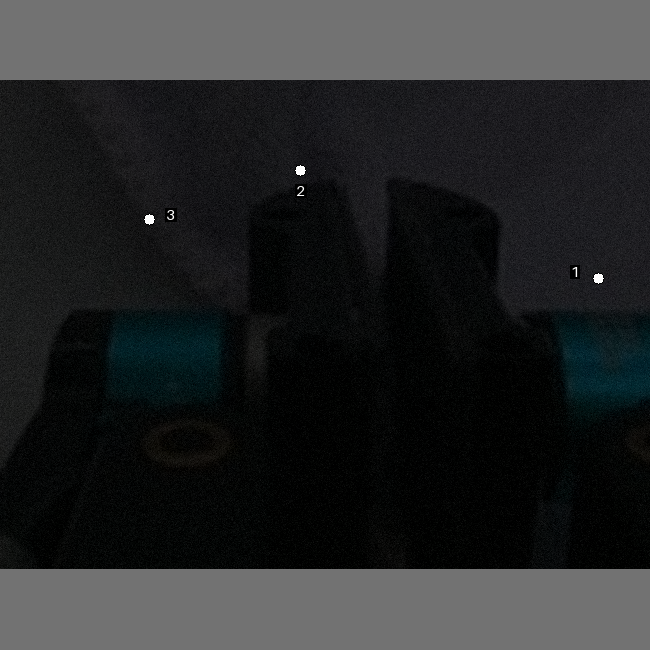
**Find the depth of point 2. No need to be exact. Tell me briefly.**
Roughly 11 centimetres.

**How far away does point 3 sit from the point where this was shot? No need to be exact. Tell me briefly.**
Maybe 10 centimetres.

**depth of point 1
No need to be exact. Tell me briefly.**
Point 1 sits about 12 centimetres away.

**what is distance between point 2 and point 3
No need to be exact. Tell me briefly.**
The distance is about 2 centimetres.

